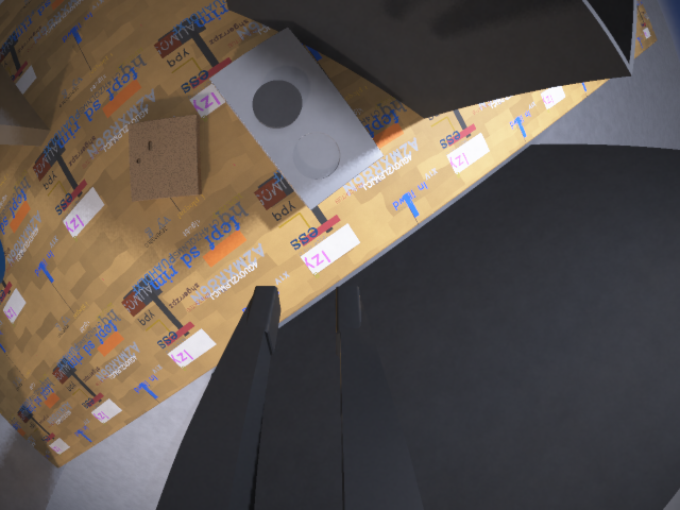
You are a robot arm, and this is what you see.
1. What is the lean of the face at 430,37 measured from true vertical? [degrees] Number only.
0
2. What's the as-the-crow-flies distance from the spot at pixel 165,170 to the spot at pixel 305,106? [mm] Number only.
141
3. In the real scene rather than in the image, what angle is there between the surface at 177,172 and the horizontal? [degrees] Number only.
0
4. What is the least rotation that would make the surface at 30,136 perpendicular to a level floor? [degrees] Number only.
0
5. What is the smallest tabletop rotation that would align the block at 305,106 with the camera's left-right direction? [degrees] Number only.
54
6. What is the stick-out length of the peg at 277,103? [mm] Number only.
8
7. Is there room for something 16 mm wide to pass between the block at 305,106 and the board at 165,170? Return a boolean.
True
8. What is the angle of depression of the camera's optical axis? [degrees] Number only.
70
